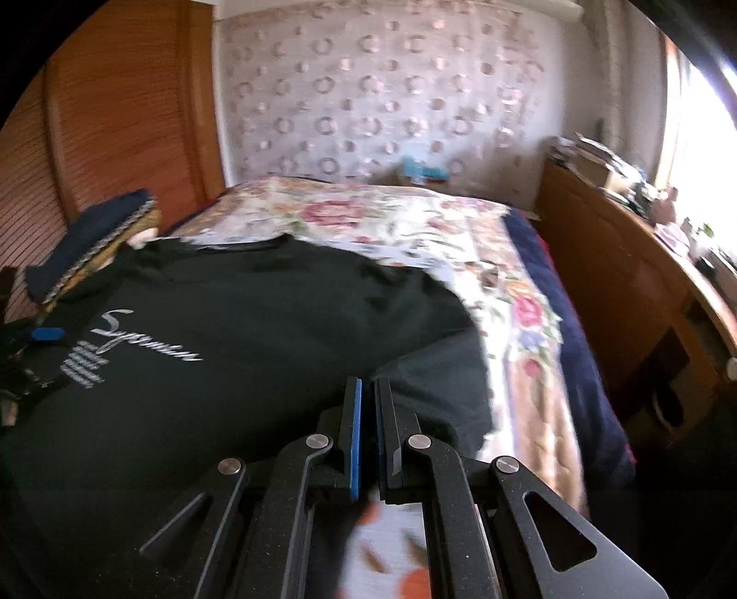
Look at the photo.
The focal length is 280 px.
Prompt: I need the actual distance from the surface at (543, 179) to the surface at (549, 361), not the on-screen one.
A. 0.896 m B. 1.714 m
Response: B. 1.714 m

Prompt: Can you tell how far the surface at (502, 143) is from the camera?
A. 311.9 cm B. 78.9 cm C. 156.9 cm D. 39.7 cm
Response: C. 156.9 cm

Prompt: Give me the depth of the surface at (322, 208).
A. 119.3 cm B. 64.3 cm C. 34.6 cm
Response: A. 119.3 cm

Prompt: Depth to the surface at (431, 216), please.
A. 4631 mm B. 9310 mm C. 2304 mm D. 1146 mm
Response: D. 1146 mm

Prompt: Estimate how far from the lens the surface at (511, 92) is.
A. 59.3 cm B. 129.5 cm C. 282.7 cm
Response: B. 129.5 cm

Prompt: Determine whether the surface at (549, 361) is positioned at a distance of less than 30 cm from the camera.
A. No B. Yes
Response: A. No

